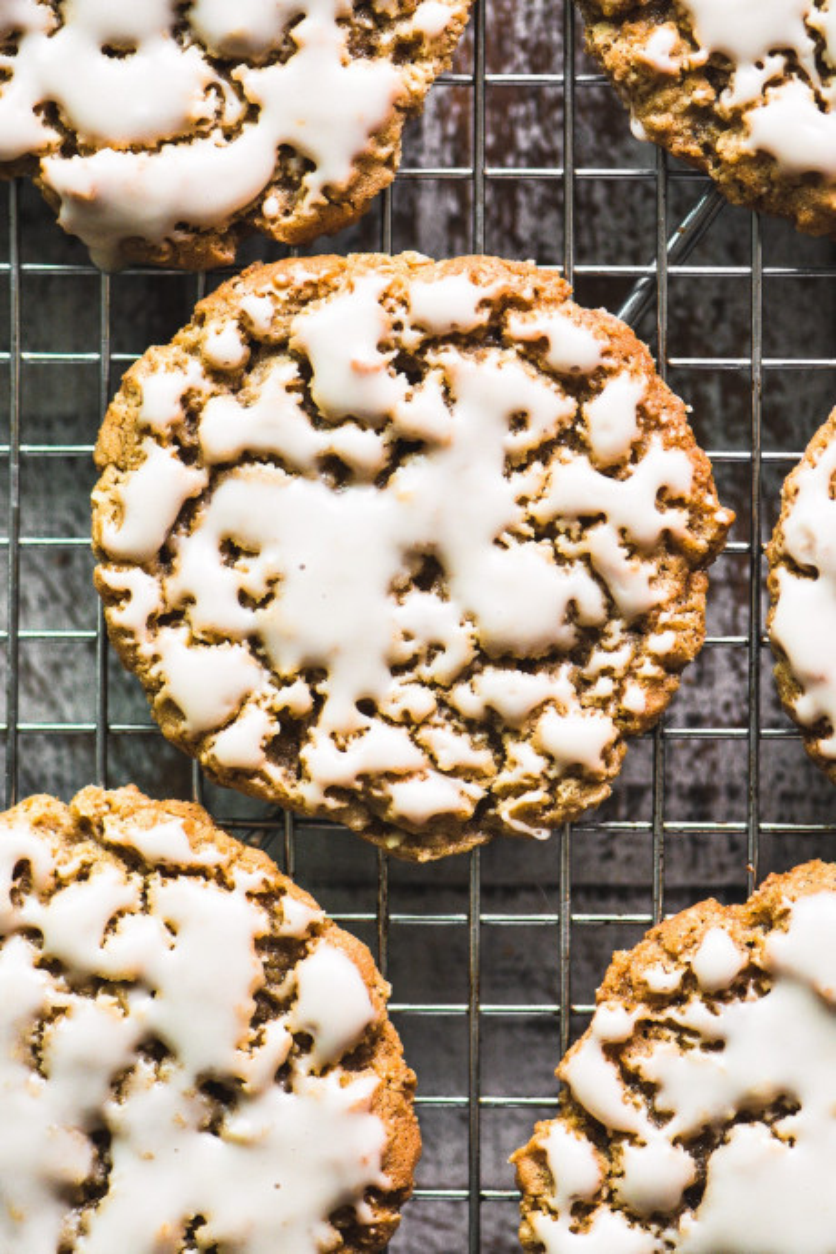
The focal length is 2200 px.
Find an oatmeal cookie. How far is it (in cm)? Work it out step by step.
Pixel: (404, 544)
Edge pixels: (109, 418), (687, 658)
Apparent size = √((687 - 109)² + (658 - 418)²) = 626 px
Actual size ≈ 8.0 cm
Depth = focal length · actual size / apparent size = 2200 · 8.0 / 626 = 28.1 cm
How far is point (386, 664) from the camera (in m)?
0.281
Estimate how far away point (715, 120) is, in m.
0.286
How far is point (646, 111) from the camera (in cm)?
28.7
